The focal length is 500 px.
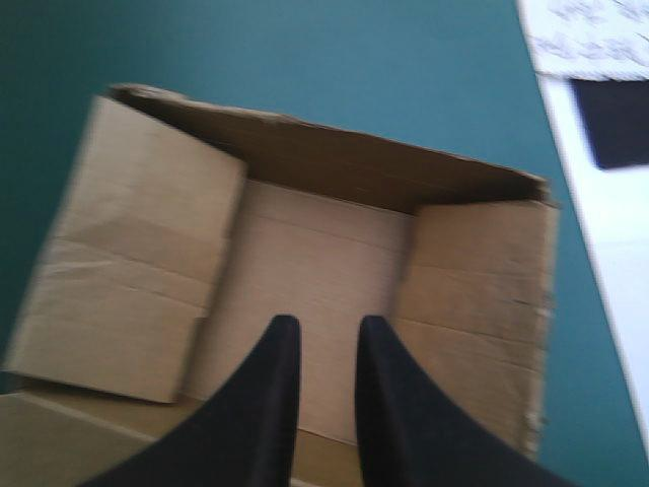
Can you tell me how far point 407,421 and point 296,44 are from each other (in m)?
0.425

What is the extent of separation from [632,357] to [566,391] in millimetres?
57

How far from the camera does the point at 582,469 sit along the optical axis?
344 millimetres

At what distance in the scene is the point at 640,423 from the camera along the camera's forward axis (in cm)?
35.2

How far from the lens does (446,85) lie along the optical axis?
1.428ft

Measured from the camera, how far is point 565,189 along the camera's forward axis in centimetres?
40.4

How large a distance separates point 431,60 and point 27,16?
375mm

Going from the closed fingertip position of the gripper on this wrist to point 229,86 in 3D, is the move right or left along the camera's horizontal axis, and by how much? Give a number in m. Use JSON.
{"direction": "left", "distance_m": 0.084}

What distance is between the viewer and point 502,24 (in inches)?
17.71

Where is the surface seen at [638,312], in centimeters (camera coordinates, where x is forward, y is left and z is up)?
(37.7, -23.4, -6.9)

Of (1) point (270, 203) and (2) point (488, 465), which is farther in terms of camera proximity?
(1) point (270, 203)

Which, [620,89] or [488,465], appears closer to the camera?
[488,465]

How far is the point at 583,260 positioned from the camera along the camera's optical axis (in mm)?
386

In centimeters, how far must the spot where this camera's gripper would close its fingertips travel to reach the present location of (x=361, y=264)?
25.4

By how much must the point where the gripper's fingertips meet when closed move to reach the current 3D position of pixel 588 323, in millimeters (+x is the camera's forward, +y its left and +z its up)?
(250, -194, -44)

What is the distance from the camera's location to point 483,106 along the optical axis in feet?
1.403

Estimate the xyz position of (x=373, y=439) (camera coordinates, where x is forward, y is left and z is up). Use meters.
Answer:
(0.093, -0.009, -0.040)

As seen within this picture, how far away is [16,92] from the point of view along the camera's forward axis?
0.448 meters

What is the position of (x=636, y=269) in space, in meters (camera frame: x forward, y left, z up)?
(0.386, -0.238, -0.038)

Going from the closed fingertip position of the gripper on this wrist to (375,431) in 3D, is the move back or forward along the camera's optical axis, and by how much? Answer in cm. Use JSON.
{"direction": "back", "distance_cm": 3.2}

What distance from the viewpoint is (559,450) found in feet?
1.141

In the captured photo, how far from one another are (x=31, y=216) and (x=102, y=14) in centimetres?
19.9

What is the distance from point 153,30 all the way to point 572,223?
0.398 m

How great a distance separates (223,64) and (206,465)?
43.0cm
